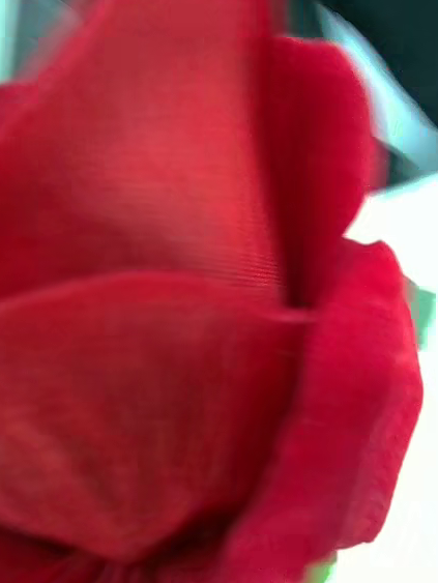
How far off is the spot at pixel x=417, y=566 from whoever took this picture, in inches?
10.9
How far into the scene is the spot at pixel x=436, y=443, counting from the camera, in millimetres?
286
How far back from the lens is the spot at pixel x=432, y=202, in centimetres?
31.8
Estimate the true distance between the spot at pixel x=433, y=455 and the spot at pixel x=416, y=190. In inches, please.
8.0
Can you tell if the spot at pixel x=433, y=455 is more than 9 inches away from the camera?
Yep.
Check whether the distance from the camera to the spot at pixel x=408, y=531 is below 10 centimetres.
Nope.
